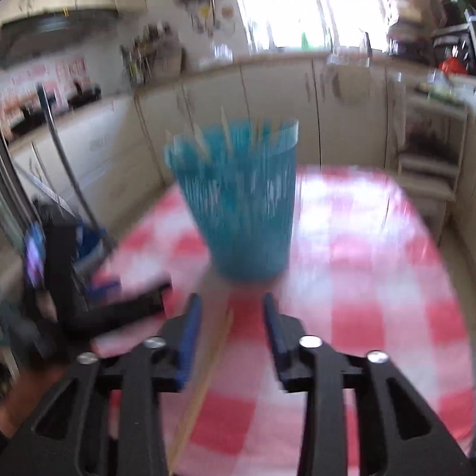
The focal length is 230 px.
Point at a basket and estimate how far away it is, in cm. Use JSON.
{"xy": [240, 192], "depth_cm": 17.7}
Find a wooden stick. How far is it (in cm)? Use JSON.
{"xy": [205, 367], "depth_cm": 19.0}
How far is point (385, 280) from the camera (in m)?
0.220
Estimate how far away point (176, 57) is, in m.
1.264
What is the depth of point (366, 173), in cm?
40.4
